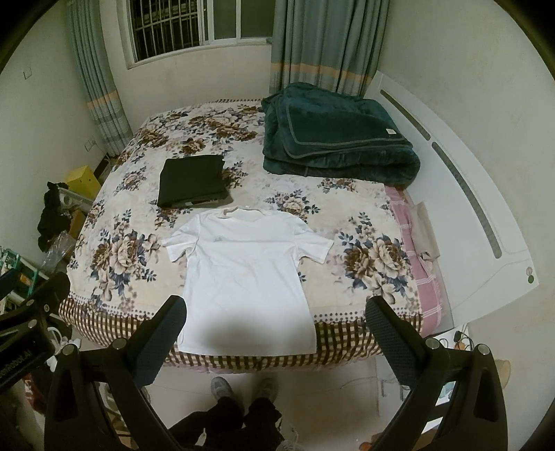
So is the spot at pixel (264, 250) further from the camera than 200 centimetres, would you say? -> no
